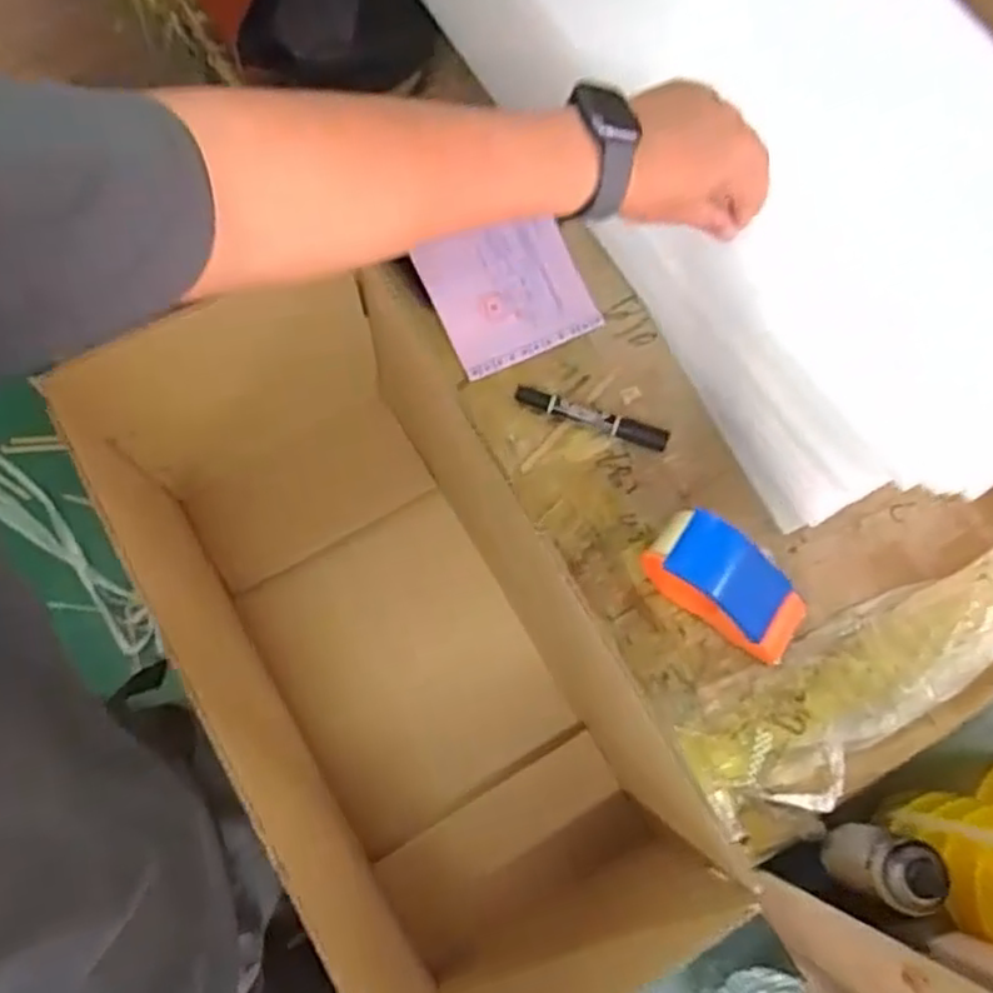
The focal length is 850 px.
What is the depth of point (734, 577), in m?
0.662
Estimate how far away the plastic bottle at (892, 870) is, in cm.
65.6
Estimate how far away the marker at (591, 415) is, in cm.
76.4
